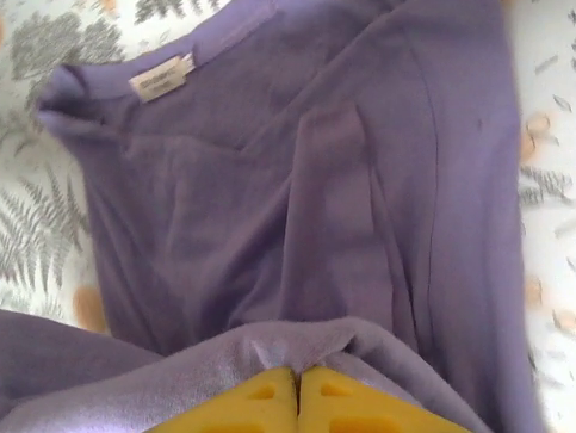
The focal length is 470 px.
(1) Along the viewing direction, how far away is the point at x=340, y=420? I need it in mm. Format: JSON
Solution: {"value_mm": 71}
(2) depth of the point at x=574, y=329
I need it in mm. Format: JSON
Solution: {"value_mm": 192}
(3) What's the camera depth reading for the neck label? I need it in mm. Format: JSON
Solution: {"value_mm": 283}
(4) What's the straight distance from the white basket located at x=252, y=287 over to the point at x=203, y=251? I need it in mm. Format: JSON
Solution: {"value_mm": null}
